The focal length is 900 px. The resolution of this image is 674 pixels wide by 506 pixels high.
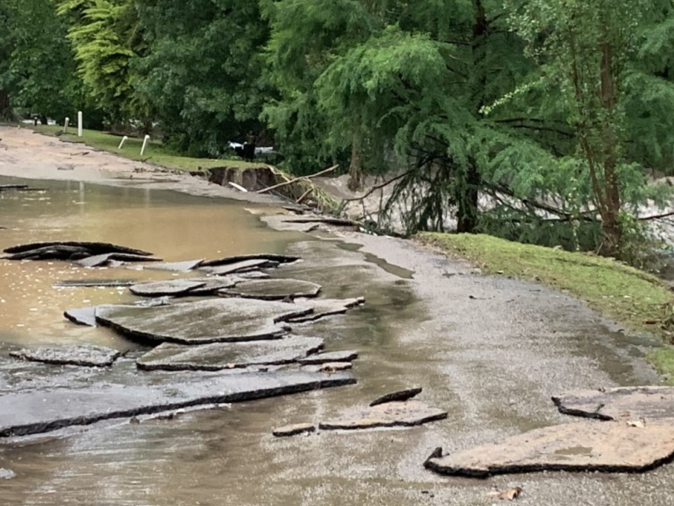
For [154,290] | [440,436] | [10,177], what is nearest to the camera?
[440,436]

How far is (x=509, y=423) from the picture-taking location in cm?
535

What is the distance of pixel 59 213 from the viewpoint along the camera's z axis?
18308mm

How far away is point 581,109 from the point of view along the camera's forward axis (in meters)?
11.7

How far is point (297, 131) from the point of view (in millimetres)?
28520

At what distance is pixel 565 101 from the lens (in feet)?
41.5

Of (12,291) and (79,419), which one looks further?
(12,291)

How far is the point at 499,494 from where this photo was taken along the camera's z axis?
4236 mm

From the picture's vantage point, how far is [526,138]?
17981 mm

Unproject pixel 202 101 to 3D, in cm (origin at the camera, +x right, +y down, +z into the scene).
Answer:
(-489, -548, 3253)

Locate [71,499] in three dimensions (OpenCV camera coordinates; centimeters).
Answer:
(-129, 120, 440)

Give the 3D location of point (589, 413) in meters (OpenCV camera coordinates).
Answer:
(1.53, 0.97, 5.45)

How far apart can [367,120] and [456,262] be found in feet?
23.3

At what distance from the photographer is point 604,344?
7360 millimetres

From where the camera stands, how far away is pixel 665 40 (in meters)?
17.0

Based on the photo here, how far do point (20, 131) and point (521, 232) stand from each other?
103 ft

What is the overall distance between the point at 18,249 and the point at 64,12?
30.8 m

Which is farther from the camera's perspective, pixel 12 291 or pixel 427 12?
pixel 427 12

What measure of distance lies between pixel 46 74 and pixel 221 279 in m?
43.0

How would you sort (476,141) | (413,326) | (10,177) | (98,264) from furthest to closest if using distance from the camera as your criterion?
(10,177) > (476,141) > (98,264) > (413,326)

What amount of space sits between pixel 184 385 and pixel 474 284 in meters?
4.92

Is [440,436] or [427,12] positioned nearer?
[440,436]

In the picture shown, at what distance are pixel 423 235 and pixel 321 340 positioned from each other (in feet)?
25.4
